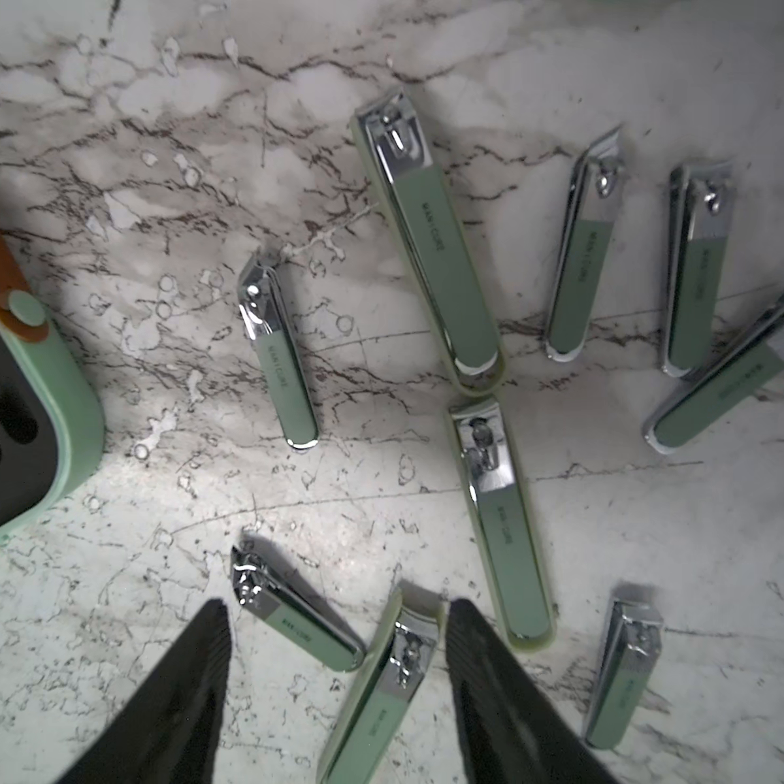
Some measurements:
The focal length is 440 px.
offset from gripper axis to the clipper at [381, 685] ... right 1.3 centimeters, down 6.5 centimeters
